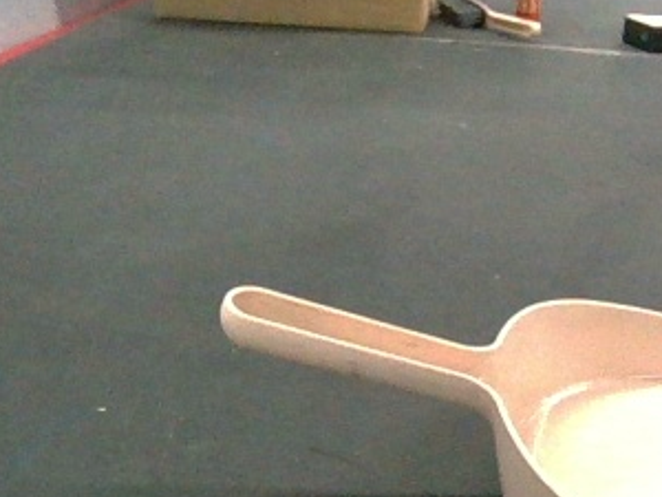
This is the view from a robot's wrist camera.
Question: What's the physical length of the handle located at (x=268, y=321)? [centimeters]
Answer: about 11.8 cm

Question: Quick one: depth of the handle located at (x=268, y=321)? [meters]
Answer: about 0.398 m

